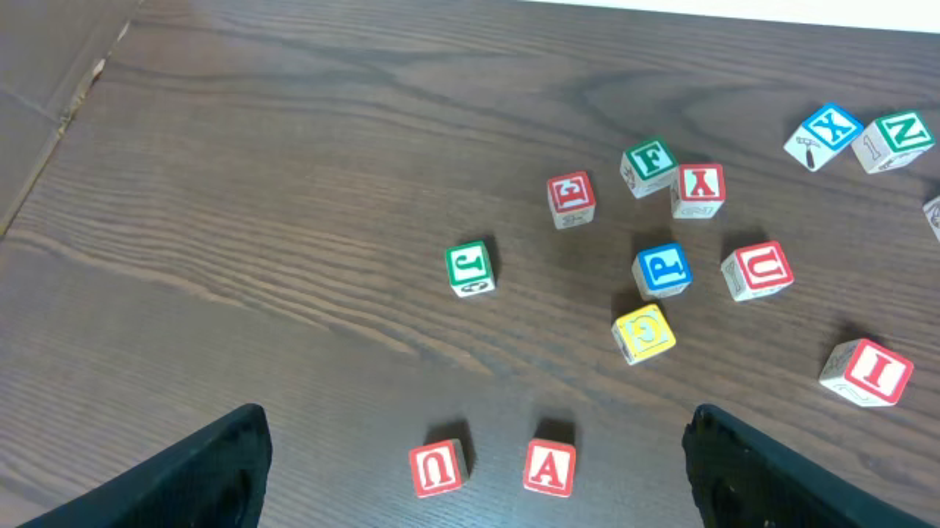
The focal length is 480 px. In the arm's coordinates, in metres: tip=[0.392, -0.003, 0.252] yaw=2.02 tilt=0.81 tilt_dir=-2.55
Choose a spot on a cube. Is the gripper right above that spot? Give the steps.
Cube: pixel (830, 129)
Spot straight below the gripper: (522, 434)
Error right in the picture ≈ 0.227 m
Error up in the picture ≈ 0.208 m
Picture right, in the arm's axes = (cos(yaw), sin(yaw)) = (cos(2.02), sin(2.02)) = (-0.434, 0.901)
Picture up, in the arm's axes = (-sin(yaw), cos(yaw)) = (-0.901, -0.434)
Move = error right * picture right + error up * picture up = 0.227 * (-0.434, 0.901) + 0.208 * (-0.901, -0.434) = (-0.286, 0.114) m
New position = tip + move = (0.392, -0.003) + (-0.286, 0.114) = (0.106, 0.111) m
Distance to move = sqrt((-0.286)^2 + 0.114^2) = 0.308 m
Lined up (within 0.02 m)? 0.308 >= 0.02, so no
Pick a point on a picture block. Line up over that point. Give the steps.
Picture block: pixel (573, 203)
Spot straight below the gripper: (522, 434)
Error right in the picture ≈ 0.043 m
Error up in the picture ≈ 0.163 m
Picture right, in the arm's axes = (cos(yaw), sin(yaw)) = (cos(2.02), sin(2.02)) = (-0.434, 0.901)
Picture up, in the arm's axes = (-sin(yaw), cos(yaw)) = (-0.901, -0.434)
Move = error right * picture right + error up * picture up = 0.043 * (-0.434, 0.901) + 0.163 * (-0.901, -0.434) = (-0.166, -0.032) m
New position = tip + move = (0.392, -0.003) + (-0.166, -0.032) = (0.226, -0.035) m
Distance to move = sqrt((-0.166)^2 + (-0.032)^2) = 0.169 m
Already lined up (within 0.02 m)? 0.169 >= 0.02, so no
